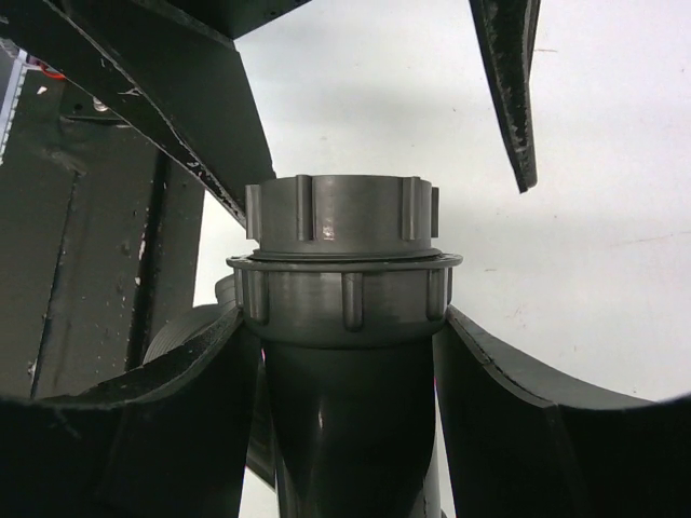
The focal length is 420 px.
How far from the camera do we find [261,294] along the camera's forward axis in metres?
0.114

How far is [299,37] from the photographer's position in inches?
15.69

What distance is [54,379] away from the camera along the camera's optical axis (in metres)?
0.296

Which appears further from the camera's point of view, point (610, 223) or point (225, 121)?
point (610, 223)

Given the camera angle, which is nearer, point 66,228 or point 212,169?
point 212,169

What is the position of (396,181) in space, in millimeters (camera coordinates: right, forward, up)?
(14, 115, 20)

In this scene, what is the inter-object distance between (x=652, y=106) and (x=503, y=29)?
423 millimetres

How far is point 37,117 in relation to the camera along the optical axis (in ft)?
1.141

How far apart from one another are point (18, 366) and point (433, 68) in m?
0.418

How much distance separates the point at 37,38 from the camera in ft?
0.341

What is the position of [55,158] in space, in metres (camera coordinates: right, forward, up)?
(-0.232, 0.339, 0.078)

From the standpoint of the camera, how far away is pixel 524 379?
80 mm

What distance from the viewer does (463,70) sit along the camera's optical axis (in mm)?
403

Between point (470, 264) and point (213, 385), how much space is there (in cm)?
28.9

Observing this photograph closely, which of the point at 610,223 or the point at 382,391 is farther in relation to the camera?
the point at 610,223

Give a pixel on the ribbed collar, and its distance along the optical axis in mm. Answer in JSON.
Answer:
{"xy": [346, 292], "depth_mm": 108}

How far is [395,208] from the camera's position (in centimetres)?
11.5

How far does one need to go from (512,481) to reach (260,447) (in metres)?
0.086
